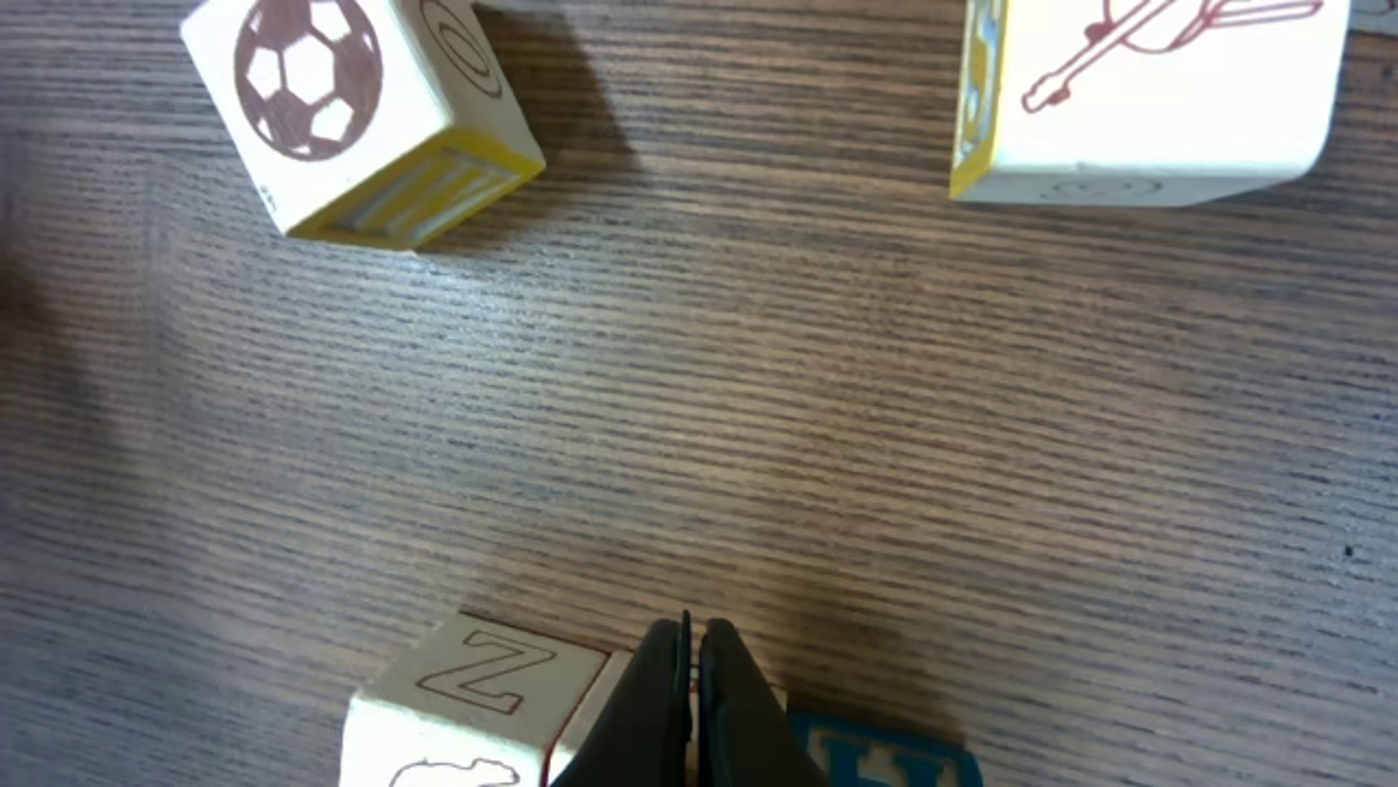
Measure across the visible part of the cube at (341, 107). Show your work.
Real size ≈ 3.7 cm
Edge pixels: (242, 156), (484, 39)
Size in the image = √((484 - 242)² + (156 - 39)²) = 269 px
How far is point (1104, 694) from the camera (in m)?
0.107
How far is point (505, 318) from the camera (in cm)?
11.9
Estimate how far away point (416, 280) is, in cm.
12.1
